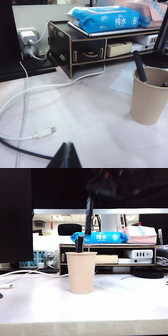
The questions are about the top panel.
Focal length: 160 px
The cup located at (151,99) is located 8.4 inches from the end effector's fingertips.
